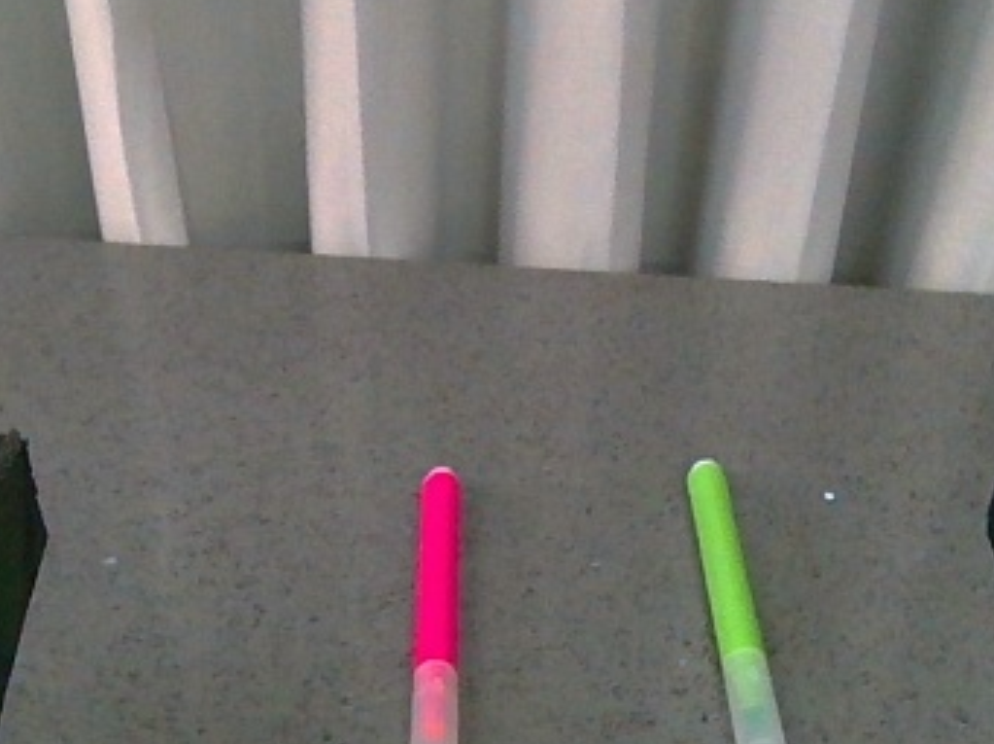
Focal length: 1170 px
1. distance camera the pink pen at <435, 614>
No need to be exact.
41 cm
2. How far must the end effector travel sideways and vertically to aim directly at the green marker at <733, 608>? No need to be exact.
right 11 cm, down 26 cm
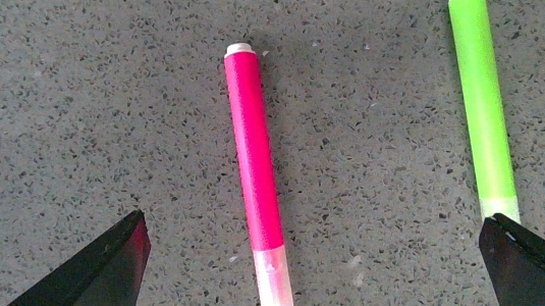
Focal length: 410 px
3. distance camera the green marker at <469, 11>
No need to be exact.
18 cm
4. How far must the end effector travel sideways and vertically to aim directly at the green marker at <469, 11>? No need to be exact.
right 8 cm, up 3 cm
